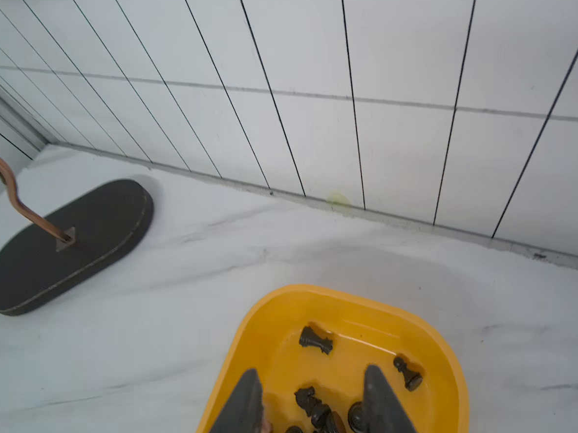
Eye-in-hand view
Query: Question for the scene: gripper goes 20 centimeters ahead in its facing direction — is the small brown pawn seen at (411, 378) still beyond it?
A) Yes
B) No
Result: B
Query: Is the small brown pawn seen at (411, 378) leftward or rightward of the gripper?
A) left
B) right
Result: B
